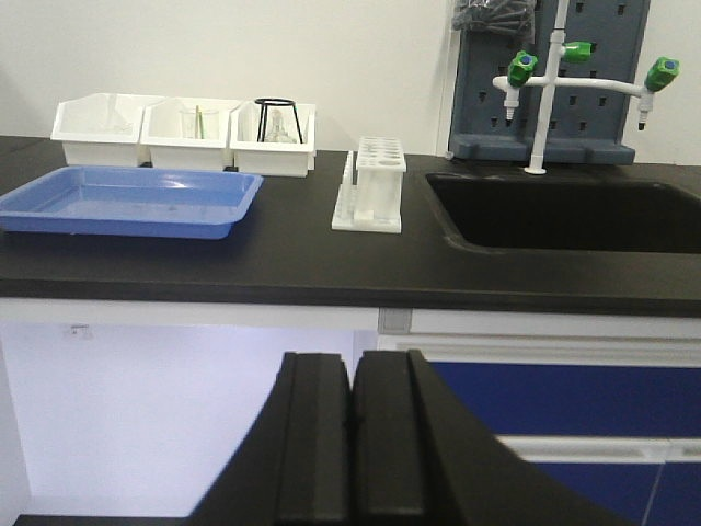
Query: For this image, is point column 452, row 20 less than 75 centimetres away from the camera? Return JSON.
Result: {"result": false}
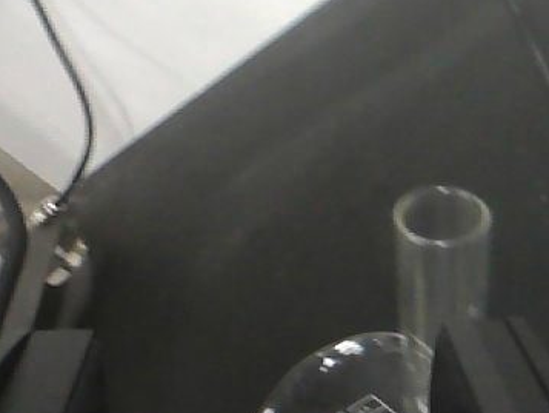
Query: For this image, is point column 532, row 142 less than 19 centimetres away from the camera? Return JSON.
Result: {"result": false}
